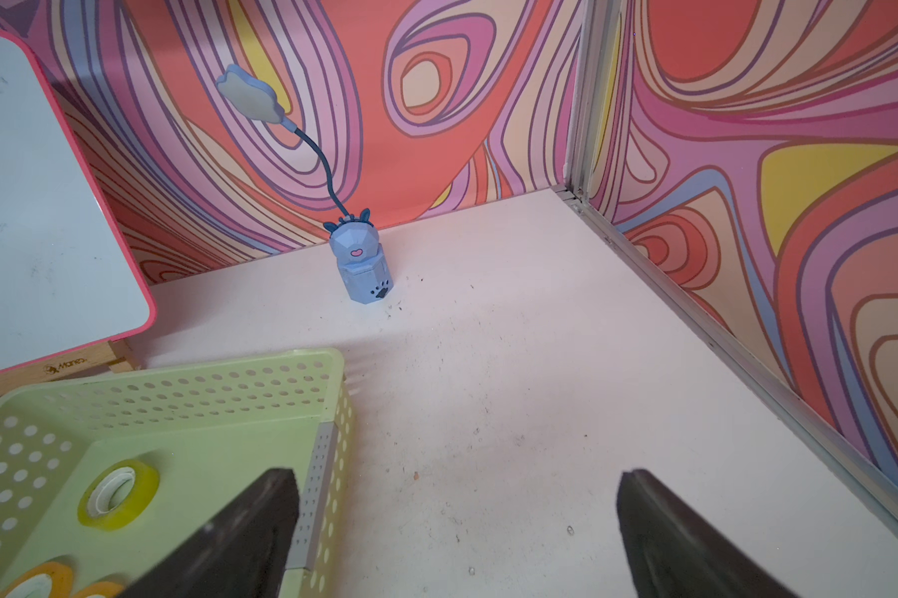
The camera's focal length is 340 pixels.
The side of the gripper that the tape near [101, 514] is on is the left.
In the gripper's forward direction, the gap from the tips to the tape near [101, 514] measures 11 cm.
